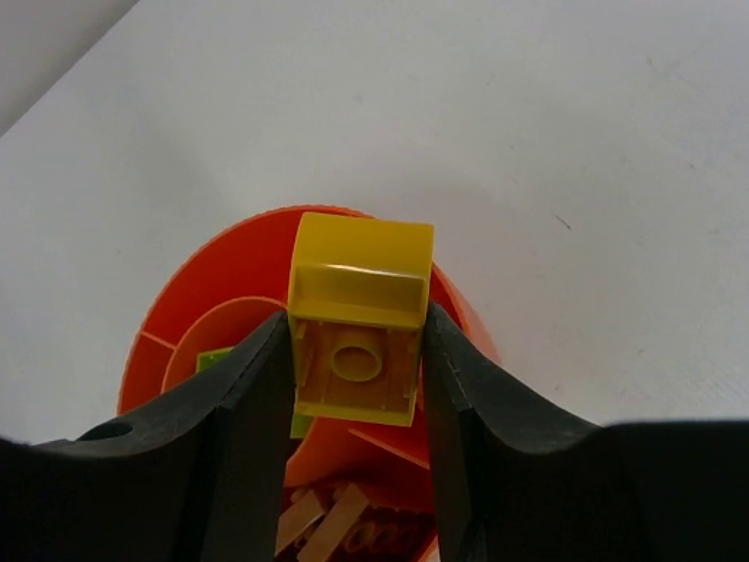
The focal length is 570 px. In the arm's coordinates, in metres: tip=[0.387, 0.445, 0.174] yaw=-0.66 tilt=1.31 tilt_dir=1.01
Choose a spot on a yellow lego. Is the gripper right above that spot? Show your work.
Yellow lego: pixel (359, 314)
Going straight down, the gripper lands at: (360, 319)
Error right in the image ≈ 0.009 m
Error up in the image ≈ -0.006 m
Image right, in the arm's axes = (cos(yaw), sin(yaw)) = (cos(-0.66), sin(-0.66)) = (0.790, -0.613)
Image up, in the arm's axes = (-sin(yaw), cos(yaw)) = (0.613, 0.790)
Move = error right · image right + error up · image up = 0.009 · (0.790, -0.613) + (-0.006) · (0.613, 0.790) = (0.003, -0.010) m
Target = tip + move = (0.387, 0.445) + (0.003, -0.010) = (0.390, 0.435) m
Length of the move = √(0.003² + (-0.010)²) = 0.010 m
Lined up (within 0.02 m)? 0.010 < 0.02, so yes
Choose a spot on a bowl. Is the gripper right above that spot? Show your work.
Bowl: pixel (228, 265)
Going straight down, the gripper lands at: (360, 319)
Error right in the image ≈ -0.084 m
Error up in the image ≈ 0.049 m
Image right, in the arm's axes = (cos(yaw), sin(yaw)) = (cos(-0.66), sin(-0.66)) = (0.790, -0.613)
Image up, in the arm's axes = (-sin(yaw), cos(yaw)) = (0.613, 0.790)
Move = error right · image right + error up · image up = -0.084 · (0.790, -0.613) + 0.049 · (0.613, 0.790) = (-0.036, 0.090) m
Target = tip + move = (0.387, 0.445) + (-0.036, 0.090) = (0.351, 0.535) m
Length of the move = √((-0.036)² + 0.090²) = 0.097 m
Lined up (within 0.02 m)? 0.097 ≥ 0.02, so no
